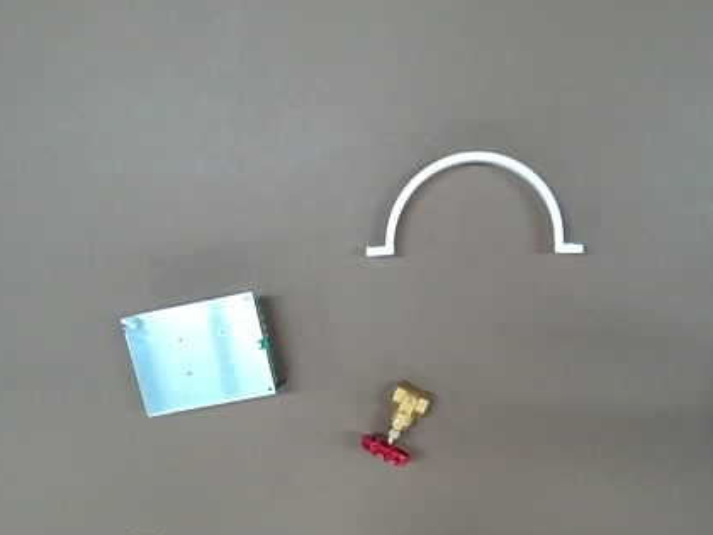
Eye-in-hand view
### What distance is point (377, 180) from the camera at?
roughly 62.8 centimetres

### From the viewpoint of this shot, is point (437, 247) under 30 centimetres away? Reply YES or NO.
NO

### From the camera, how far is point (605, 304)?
roughly 61.0 centimetres

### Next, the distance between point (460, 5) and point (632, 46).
roughly 15.8 centimetres

